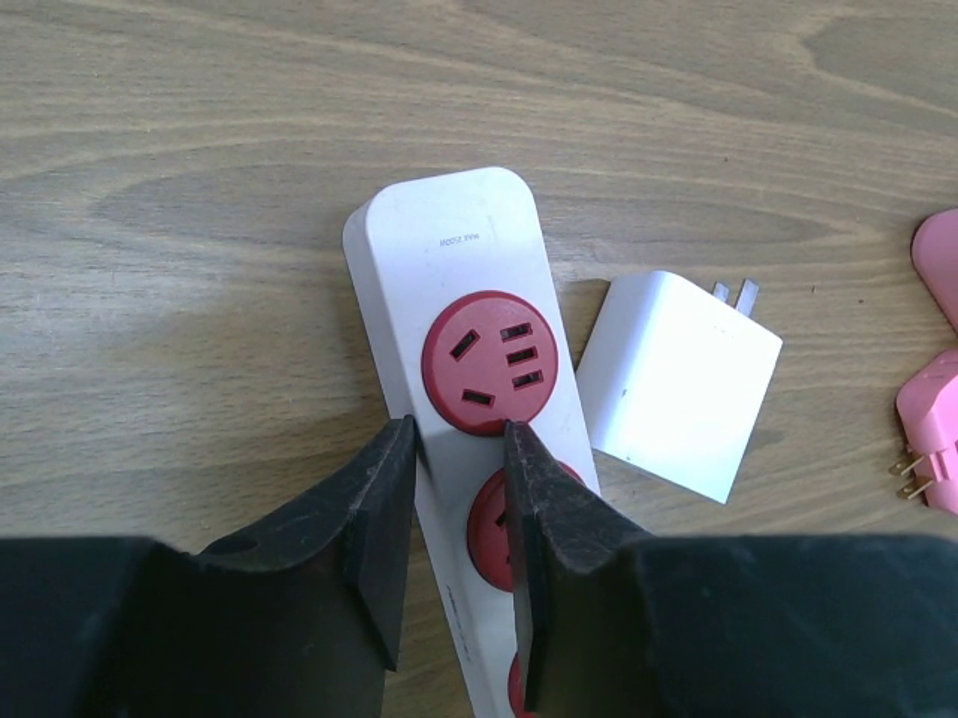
Q1. A gripper sweeps horizontally across the image from the right edge to the left edge. Which does it pass first, the white adapter block located at x=677, y=367 or the pink plug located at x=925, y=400?
A1. The pink plug.

Q2. Starting at the white adapter block located at x=677, y=367 in the picture, which horizontal direction leads away from the pink plug, left or right?
A2. Left.

